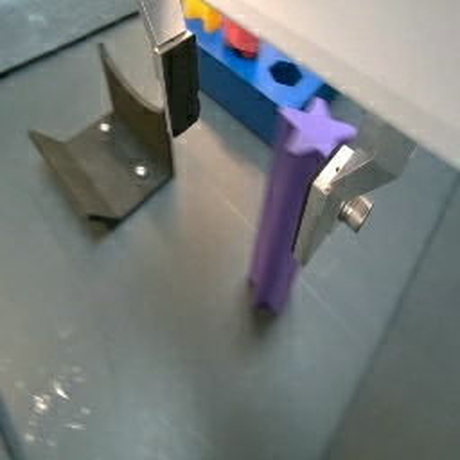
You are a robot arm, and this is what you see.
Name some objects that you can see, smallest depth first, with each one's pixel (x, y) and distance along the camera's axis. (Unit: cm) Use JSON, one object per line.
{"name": "purple star-shaped peg", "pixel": [304, 141], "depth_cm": 15.2}
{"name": "black metal bracket", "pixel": [123, 159], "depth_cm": 33.3}
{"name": "blue block with holes", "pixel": [254, 90], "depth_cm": 34.1}
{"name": "red peg", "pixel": [245, 44], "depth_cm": 34.7}

